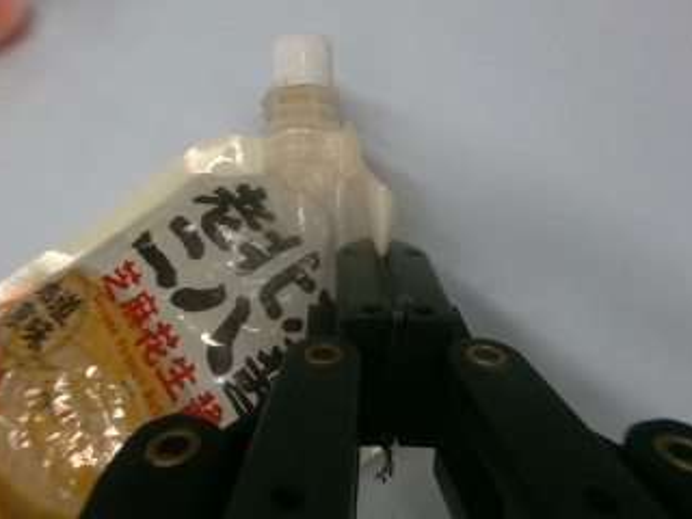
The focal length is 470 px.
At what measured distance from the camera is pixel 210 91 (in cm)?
16.3

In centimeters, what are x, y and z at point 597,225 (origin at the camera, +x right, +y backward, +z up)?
(7.1, -13.5, 1.0)

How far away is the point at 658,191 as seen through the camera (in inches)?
5.49

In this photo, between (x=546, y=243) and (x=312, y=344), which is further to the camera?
(x=546, y=243)

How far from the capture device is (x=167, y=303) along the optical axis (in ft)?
0.363

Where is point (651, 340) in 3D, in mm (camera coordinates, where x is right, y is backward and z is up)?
(78, -121, -21)

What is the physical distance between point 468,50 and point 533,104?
31mm

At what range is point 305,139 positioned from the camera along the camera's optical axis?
0.117 meters

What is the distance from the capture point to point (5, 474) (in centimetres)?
9.9

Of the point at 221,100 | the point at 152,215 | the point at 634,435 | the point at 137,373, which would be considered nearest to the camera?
the point at 634,435

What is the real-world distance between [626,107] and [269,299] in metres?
0.129

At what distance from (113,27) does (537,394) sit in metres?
0.197

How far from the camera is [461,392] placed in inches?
2.66

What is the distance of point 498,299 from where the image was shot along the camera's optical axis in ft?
0.418

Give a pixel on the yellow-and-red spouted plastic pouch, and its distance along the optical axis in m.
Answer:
(89, 366), 0.107 m

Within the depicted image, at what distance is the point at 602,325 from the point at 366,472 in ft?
0.242

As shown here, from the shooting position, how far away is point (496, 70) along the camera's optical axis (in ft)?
0.530

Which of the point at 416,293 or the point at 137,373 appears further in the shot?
the point at 137,373
